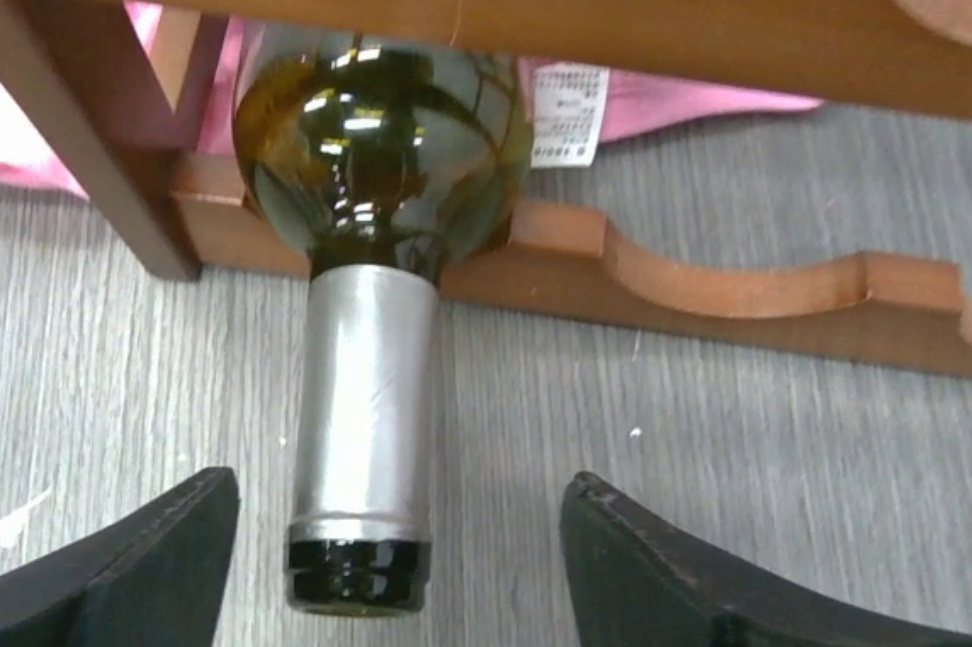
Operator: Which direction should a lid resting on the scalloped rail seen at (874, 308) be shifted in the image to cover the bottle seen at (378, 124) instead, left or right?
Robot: left
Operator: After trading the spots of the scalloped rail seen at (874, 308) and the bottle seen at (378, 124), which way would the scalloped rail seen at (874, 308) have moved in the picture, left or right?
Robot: left
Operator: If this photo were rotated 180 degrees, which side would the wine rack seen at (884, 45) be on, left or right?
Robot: left
